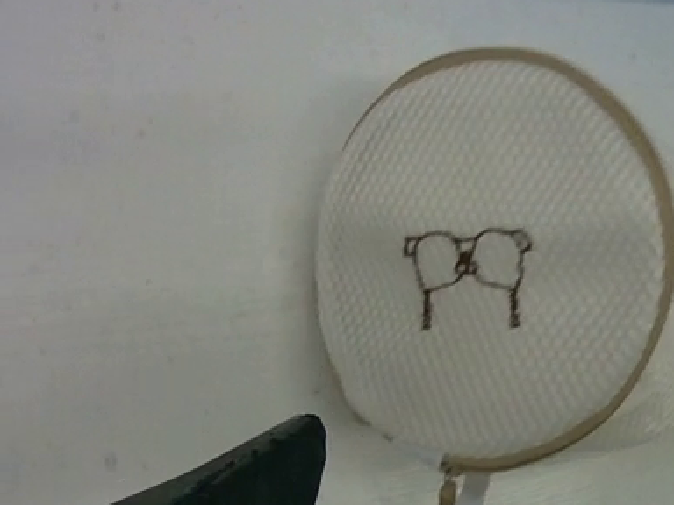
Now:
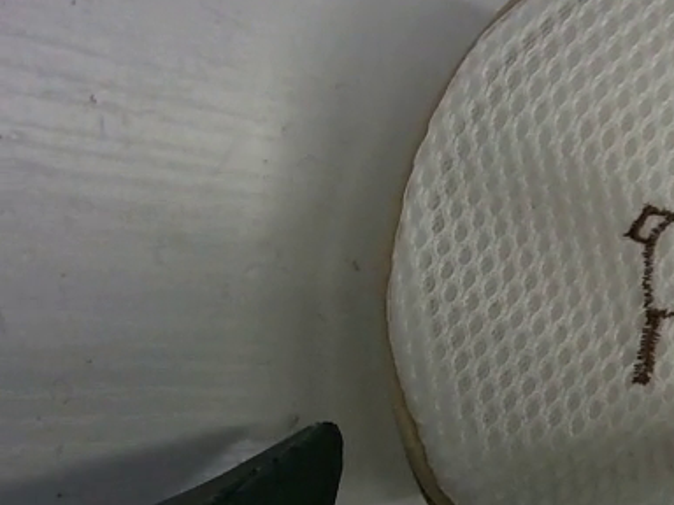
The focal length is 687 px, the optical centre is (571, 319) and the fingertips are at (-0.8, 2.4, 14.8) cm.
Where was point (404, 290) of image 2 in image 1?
[323, 312]
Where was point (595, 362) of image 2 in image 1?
[405, 324]
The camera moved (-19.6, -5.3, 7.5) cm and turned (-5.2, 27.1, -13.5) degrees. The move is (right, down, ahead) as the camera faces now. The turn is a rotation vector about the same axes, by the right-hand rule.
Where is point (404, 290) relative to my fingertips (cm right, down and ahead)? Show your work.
Match in image 1: (323, 312)
Lens distortion: small
With the camera's turn undone = (323, 312) rotated by (5.2, -27.1, 13.5) degrees = (-144, 105)
Disparity in x = -144 - 404 = -548 px
Pixels from centre = -144 - 571 = -715 px
Depth = (focal length * move right - pixels from centre * move ahead) / disparity = (687 * (-19.6) - (-715) * 7.5) / (-548) = (-13465.2 - (-5362.5)) / (-548) = -8102.7 / (-548) = 14.8 cm
Right of the camera = (x - centre x) * depth / focal length = (404 - 571) * 14.8 / 687 = -3.6 cm
Down from the camera = (y - centre y) * depth / focal length = (290 - 319) * 14.8 / 687 = -0.6 cm
From the fingertips = (right, down, depth) - fingertips = (-3.6, -0.6, 14.8) - (-0.8, 2.4, 14.8) = (-2.8, -3.0, 0.0) cm
If I closed now, would that point be between the fingertips? no
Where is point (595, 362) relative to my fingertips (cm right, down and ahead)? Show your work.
Match in image 1: (405, 324)
Lens distortion: small
With the camera's turn undone = (405, 324) rotated by (5.2, -27.1, 13.5) degrees = (-5, 157)
Disparity in x = -5 - 595 = -600 px
Pixels from centre = -5 - 571 = -576 px
Depth = (focal length * move right - pixels from centre * move ahead) / disparity = (687 * (-19.6) - (-576) * 7.5) / (-600) = (-13465.2 - (-4320)) / (-600) = -9145.2 / (-600) = 15.2 cm
Right of the camera = (x - centre x) * depth / focal length = (595 - 571) * 15.2 / 687 = 0.5 cm
Down from the camera = (y - centre y) * depth / focal length = (362 - 319) * 15.2 / 687 = 1.0 cm
From the fingertips = (right, down, depth) - fingertips = (0.5, 1.0, 15.2) - (-0.8, 2.4, 14.8) = (1.3, -1.4, 0.4) cm
If I closed now, would that point be between the fingertips? maybe
